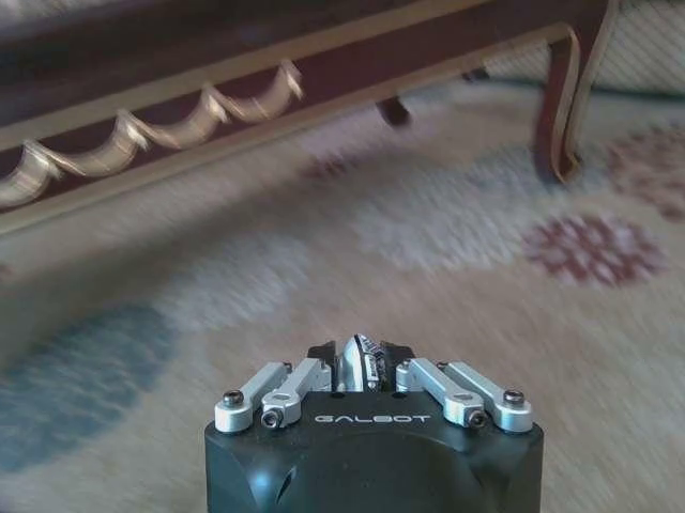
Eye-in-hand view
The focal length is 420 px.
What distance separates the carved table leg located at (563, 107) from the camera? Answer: It's 81.7 cm away.
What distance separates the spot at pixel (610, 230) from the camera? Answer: It's 75.4 cm away.
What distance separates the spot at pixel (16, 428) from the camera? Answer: It's 67.8 cm away.
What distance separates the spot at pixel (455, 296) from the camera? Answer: It's 70.7 cm away.
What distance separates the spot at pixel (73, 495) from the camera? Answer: It's 55.5 cm away.
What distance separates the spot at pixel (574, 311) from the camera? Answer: It's 61.8 cm away.
